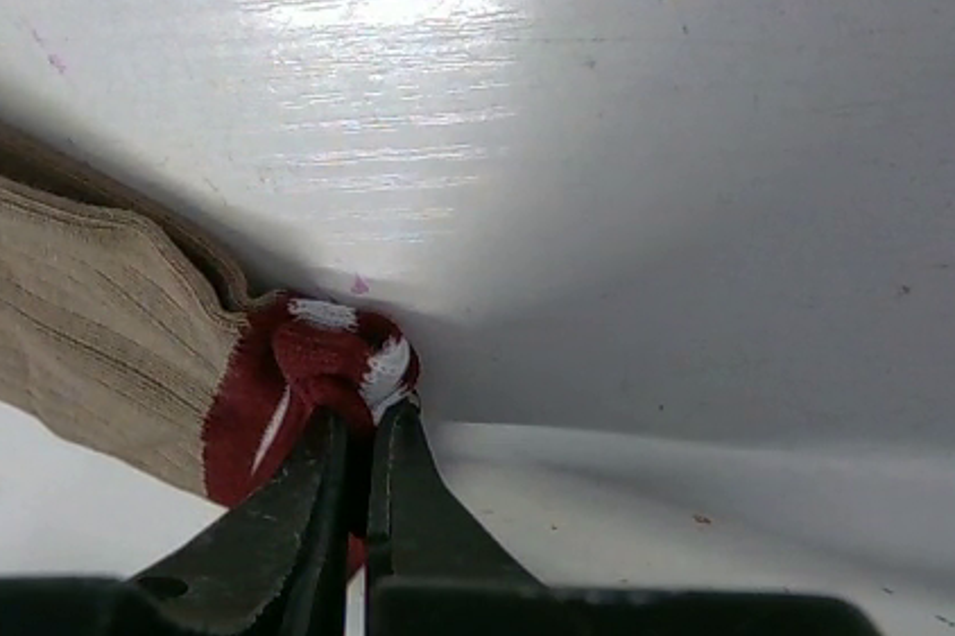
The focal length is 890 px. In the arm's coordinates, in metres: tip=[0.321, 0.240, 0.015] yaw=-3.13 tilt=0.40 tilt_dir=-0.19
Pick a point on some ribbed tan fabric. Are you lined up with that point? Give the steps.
Ribbed tan fabric: pixel (7, 268)
Where the gripper would land: (383, 394)
Offset right in the picture ≈ -0.071 m
Offset up in the picture ≈ 0.012 m
Picture right, in the arm's axes = (cos(yaw), sin(yaw)) = (cos(-3.13), sin(-3.13)) = (-1.000, -0.012)
Picture up, in the arm's axes = (-sin(yaw), cos(yaw)) = (0.012, -1.000)
Move = offset right · picture right + offset up · picture up = -0.071 · (-1.000, -0.012) + 0.012 · (0.012, -1.000) = (0.071, -0.011) m
Target = tip + move = (0.321, 0.240) + (0.071, -0.011) = (0.392, 0.229) m
Distance to move = √(0.071² + (-0.011)²) = 0.072 m
Lined up (within 0.02 m)? 0.072 ≥ 0.02, so no
